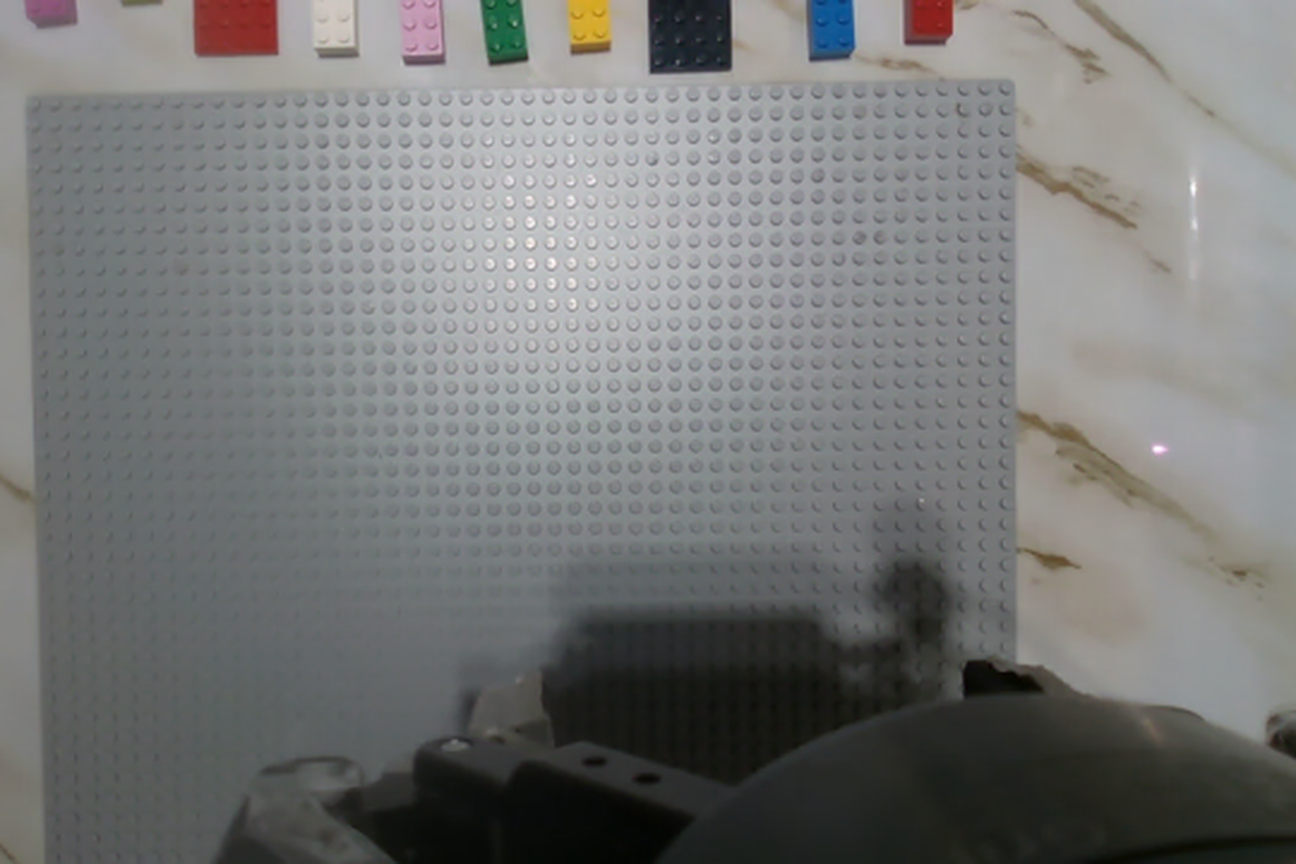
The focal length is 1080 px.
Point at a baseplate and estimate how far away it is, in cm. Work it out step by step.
Location: (526, 363)
Endpoints: (40, 481), (1012, 463)
Apparent span = √((1012 − 40)² + (481 − 463)²) = 972 px
Physical span ≈ 38.1 cm
Depth = focal length × physical span ÷ apparent span = 1080 × 38.1 ÷ 972 = 42.3 cm
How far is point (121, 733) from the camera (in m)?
0.432
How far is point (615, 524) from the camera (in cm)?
42.8
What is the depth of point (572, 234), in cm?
42.6
